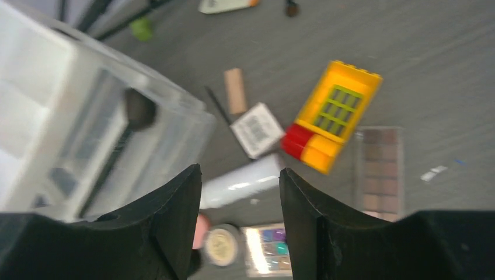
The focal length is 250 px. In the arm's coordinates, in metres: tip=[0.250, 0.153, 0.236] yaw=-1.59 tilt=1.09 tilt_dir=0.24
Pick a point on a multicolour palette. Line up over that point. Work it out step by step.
Multicolour palette: pixel (380, 158)
Spot straight below the gripper: (312, 179)
Gap right in the image ≈ 0.088 m
Gap up in the image ≈ 0.025 m
Image right, in the arm's axes = (cos(yaw), sin(yaw)) = (cos(-1.59), sin(-1.59)) = (-0.019, -1.000)
Image up, in the arm's axes = (-sin(yaw), cos(yaw)) = (1.000, -0.019)
Move = gap right × image right + gap up × image up = 0.088 × (-0.019, -1.000) + 0.025 × (1.000, -0.019) = (0.023, -0.088) m
Target = tip + move = (0.250, 0.153) + (0.023, -0.088) = (0.273, 0.065) m
Length of the move = √(0.023² + (-0.088)²) = 0.091 m
Lined up before moving (within 0.02 m)? 0.091 ≥ 0.02, so no
